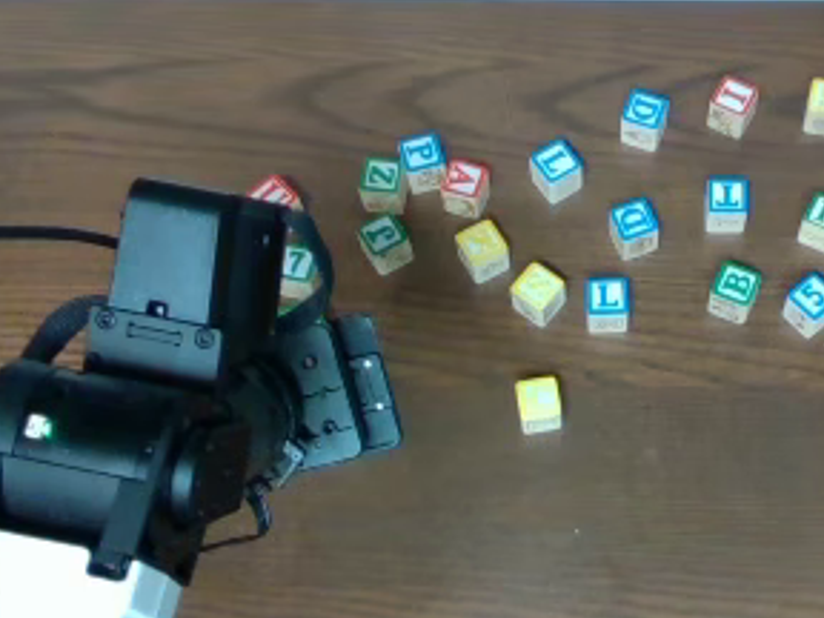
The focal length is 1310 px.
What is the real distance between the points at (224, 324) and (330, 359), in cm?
10.7
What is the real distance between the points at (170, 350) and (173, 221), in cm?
4.7
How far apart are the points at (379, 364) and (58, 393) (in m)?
0.206
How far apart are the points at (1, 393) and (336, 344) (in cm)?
19.1
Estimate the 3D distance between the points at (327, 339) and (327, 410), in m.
0.033
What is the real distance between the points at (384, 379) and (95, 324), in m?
0.167
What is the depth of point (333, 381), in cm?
60.5
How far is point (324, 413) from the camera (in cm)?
60.7
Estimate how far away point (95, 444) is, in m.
0.425
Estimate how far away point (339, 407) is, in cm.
60.6
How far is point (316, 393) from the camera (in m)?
0.605
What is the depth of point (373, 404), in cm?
62.6
